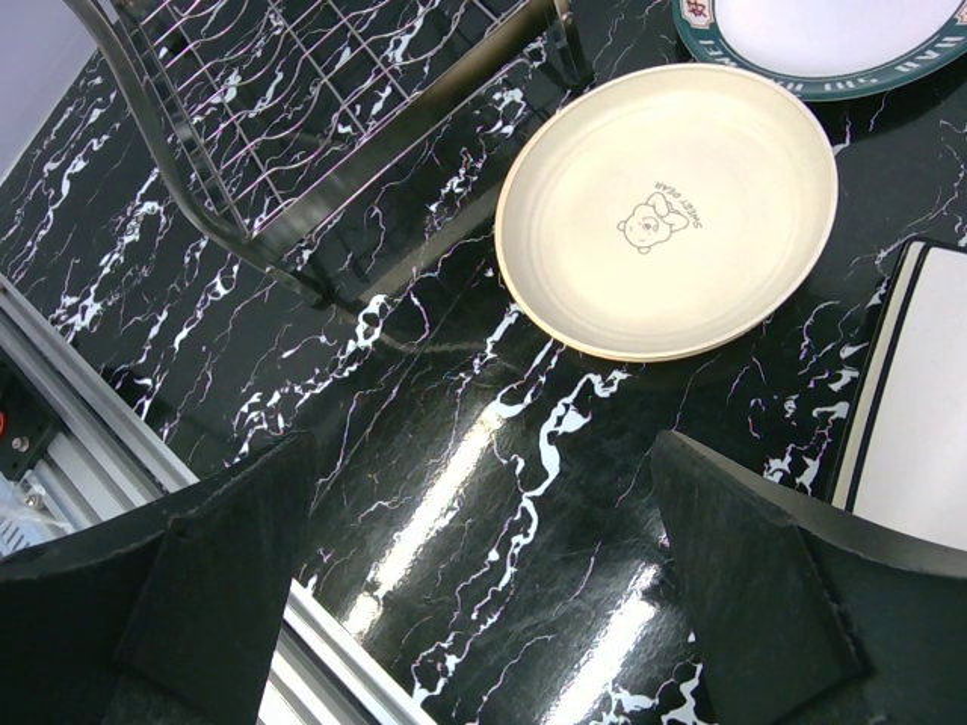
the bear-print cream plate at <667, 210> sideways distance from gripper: right: 11.6 cm
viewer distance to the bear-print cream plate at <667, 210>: 37.5 cm
